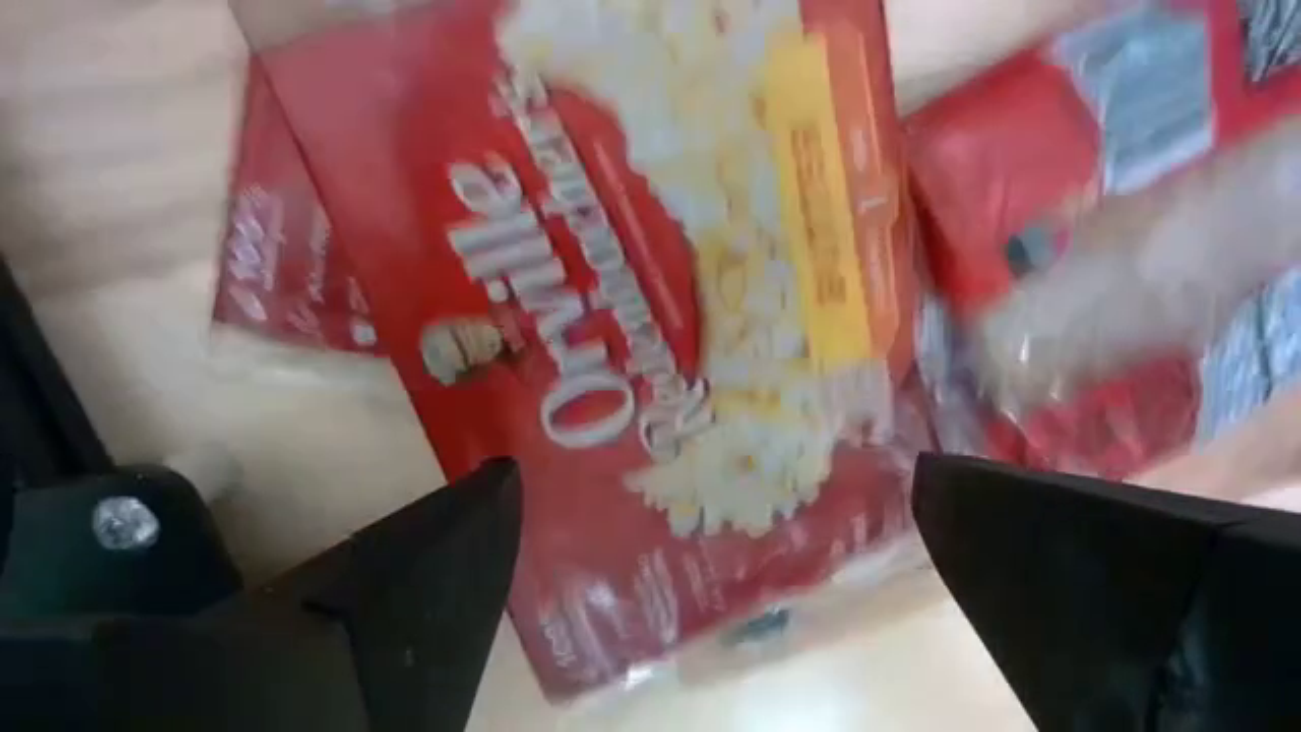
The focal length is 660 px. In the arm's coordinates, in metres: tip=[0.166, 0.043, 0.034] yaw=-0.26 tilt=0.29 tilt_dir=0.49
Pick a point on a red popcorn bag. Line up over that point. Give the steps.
Red popcorn bag: at (606, 169)
Spot straight below the gripper: (674, 440)
Gap right in the image ≈ -0.014 m
Gap up in the image ≈ 0.054 m
Image right, in the arm's axes = (cos(yaw), sin(yaw)) = (cos(-0.26), sin(-0.26)) = (0.966, -0.257)
Image up, in the arm's axes = (-sin(yaw), cos(yaw)) = (0.257, 0.966)
Move = gap right × image right + gap up × image up = -0.014 × (0.966, -0.257) + 0.054 × (0.257, 0.966) = (0.000, 0.056) m
New position = tip + move = (0.166, 0.043) + (0.000, 0.056) = (0.166, 0.099) m
Distance to move = √(0.000² + 0.056²) = 0.056 m
Lined up to begin with (within 0.02 m)? 0.056 ≥ 0.02, so no
